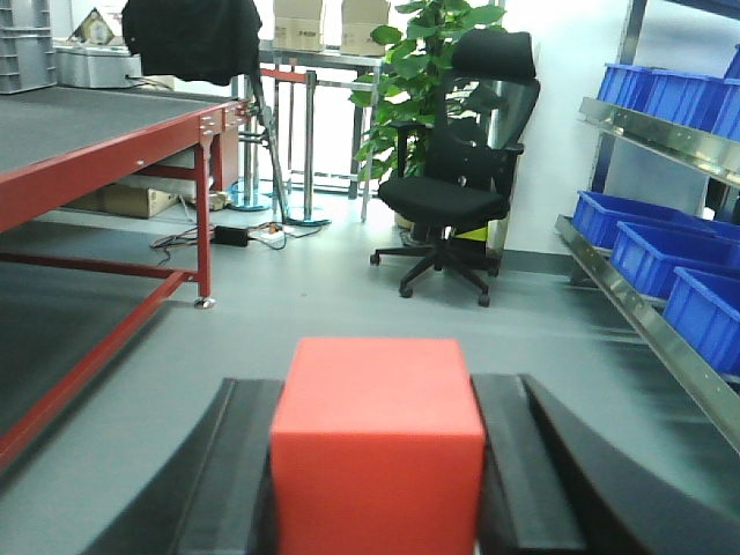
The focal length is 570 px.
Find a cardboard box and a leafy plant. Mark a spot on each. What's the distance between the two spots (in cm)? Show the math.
Cardboard box: at (298, 17), depth ≈ 320.5 cm
Leafy plant: at (417, 60), depth ≈ 300.1 cm
Offset across the image ≈ 71.6 cm
Depth offset = 320.5 − 300.1 = 20.4 cm
Total distance = √(offset across the image² + depth offset²) = √(71.6² + 20.4²) = 74.4 cm
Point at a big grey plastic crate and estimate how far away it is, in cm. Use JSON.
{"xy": [27, 51], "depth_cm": 224.1}
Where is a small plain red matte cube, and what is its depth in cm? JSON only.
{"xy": [376, 442], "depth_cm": 9.6}
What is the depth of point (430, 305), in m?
2.565
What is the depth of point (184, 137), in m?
1.985
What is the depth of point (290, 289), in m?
2.602
